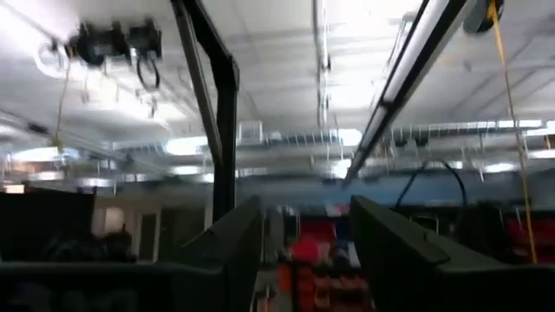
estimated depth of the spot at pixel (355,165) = 365.7 cm.
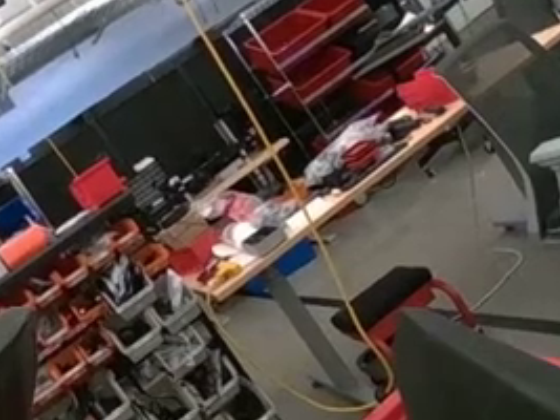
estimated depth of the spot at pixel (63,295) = 207.9 cm.
